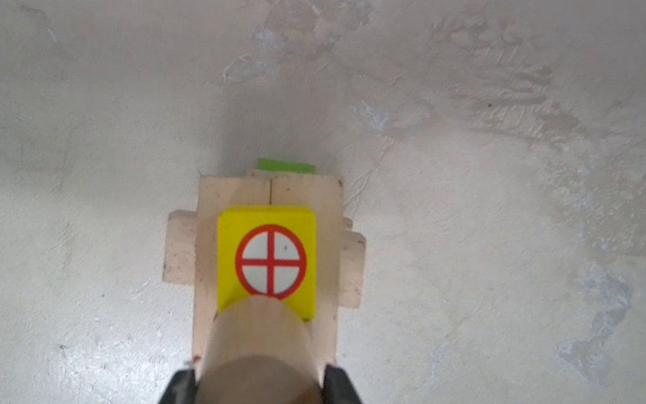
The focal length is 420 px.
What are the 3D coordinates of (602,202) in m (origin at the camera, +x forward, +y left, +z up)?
(0.264, -0.152, 0.002)

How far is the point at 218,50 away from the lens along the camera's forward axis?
9.18 inches

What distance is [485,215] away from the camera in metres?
0.258

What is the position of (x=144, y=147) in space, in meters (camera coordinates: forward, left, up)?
(0.233, 0.106, 0.030)

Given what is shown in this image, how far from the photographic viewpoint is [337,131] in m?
0.245

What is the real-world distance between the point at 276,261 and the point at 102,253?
0.532 feet

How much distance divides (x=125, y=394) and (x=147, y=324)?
0.041m

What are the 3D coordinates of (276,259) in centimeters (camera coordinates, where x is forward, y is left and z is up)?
(12.4, 1.4, -1.5)

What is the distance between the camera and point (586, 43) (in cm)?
25.5

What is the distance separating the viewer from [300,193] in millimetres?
142

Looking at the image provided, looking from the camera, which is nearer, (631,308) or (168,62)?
(168,62)

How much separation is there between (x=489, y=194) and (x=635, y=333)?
0.108 m

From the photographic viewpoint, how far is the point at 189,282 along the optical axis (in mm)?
156

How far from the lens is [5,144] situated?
0.224m

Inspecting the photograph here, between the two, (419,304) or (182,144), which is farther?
(419,304)

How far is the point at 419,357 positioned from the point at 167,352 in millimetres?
146

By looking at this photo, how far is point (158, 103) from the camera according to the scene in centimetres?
23.2

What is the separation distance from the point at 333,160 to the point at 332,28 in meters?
0.071

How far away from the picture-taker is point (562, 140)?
25.9 cm

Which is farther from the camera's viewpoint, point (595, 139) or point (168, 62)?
point (595, 139)

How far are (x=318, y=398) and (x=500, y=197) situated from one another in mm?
196
